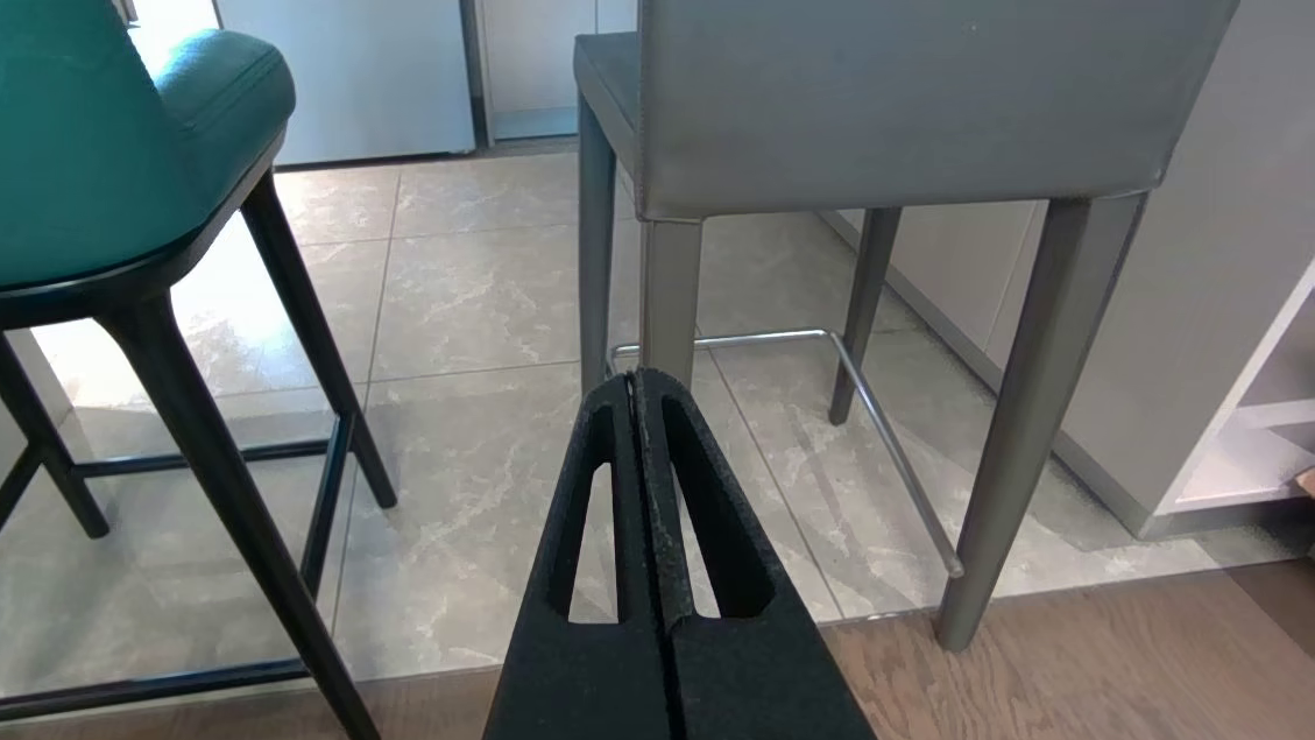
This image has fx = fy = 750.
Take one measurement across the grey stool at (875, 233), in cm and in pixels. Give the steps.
True size ≈ 55.9 cm
Endpoints: (578, 110), (1097, 326)
Apparent size = √((1097 - 578)² + (326 - 110)²) = 562 px
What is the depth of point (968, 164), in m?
0.518
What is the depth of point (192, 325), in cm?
149.6
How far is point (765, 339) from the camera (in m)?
1.179
